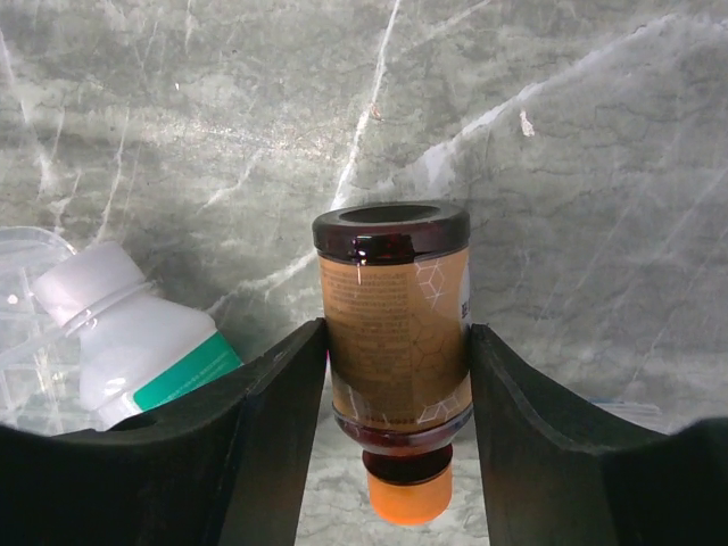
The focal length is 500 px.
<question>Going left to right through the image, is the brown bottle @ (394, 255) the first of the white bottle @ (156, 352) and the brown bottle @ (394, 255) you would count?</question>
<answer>No.</answer>
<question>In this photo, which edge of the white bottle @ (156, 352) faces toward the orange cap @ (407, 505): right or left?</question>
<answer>Right.</answer>
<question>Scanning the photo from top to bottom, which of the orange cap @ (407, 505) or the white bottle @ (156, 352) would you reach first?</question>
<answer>The white bottle.</answer>
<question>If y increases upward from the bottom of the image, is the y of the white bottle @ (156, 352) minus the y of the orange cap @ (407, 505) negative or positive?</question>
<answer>Positive.</answer>
